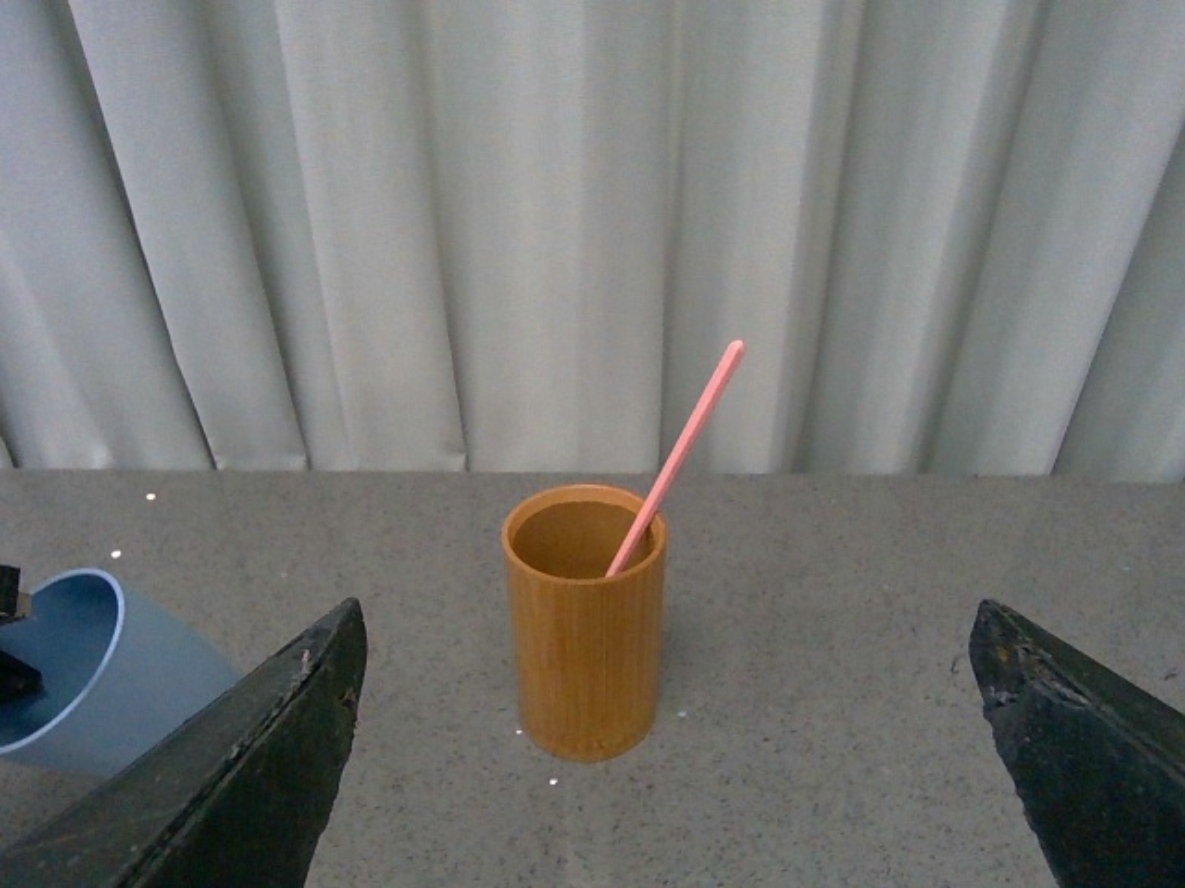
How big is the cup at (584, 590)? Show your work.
Physical size ≈ 15.0 cm
Edge pixels: (584, 485), (584, 761)
Size in the image = 761 - 485 = 276 px
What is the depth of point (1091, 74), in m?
0.524
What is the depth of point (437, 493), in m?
0.623
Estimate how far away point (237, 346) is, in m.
0.586
